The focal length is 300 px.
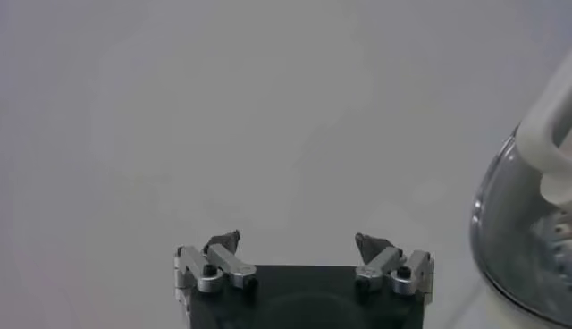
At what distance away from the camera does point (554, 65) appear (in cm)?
50.5

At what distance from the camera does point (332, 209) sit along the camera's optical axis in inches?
23.43

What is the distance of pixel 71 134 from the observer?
2.155 feet

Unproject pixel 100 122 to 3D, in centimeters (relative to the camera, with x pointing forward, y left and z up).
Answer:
(64.7, 41.5, 9.7)

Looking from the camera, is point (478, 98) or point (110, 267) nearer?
point (478, 98)

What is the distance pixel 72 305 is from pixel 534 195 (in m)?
0.926

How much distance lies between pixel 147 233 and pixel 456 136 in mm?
676

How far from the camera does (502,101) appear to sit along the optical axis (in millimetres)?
523

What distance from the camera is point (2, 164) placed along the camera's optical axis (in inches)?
27.02

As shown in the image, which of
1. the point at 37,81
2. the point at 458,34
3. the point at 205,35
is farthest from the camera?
the point at 37,81

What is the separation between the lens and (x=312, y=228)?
1.980 feet

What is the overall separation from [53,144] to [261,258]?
0.542 meters

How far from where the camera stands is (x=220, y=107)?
610 millimetres

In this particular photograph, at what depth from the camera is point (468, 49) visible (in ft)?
1.721

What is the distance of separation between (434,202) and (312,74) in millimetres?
342

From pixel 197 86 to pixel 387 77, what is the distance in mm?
383

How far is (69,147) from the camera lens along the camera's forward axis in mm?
662

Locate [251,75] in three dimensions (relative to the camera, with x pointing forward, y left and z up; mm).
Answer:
(595, 73, 182)

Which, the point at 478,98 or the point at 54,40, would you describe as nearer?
the point at 478,98

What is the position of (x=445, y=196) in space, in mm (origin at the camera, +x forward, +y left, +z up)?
(558, -301, -58)

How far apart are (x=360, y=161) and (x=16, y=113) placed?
776 millimetres

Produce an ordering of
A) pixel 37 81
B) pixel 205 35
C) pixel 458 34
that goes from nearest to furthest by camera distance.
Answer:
1. pixel 458 34
2. pixel 205 35
3. pixel 37 81
